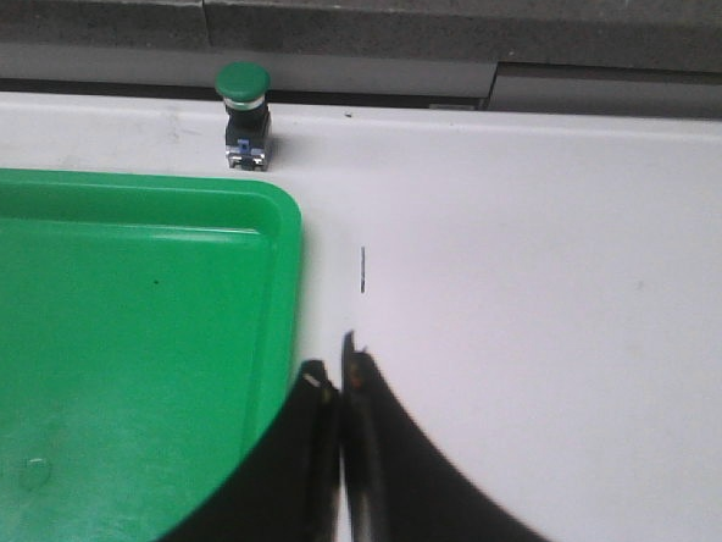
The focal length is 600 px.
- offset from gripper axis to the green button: Left by 6 cm, up by 3 cm.
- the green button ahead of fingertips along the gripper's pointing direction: 32 cm.
